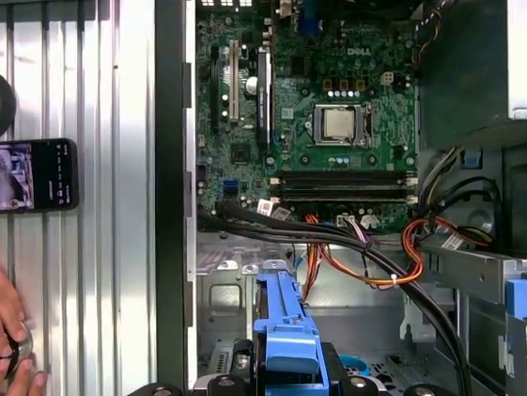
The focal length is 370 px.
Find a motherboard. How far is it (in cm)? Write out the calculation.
Position in the image: (305, 118)
Edge pixels: (306, 8), (307, 213)
Size in the image = sqrt((307 - 306)**2 + (213 - 8)**2) = 205 px
True size ~ 21.5 cm
Depth = focal length * true size / size in the image = 370 * 21.5 / 205 = 38.8 cm
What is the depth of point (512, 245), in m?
0.412
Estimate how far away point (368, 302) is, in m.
0.430
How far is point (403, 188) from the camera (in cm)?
40.5
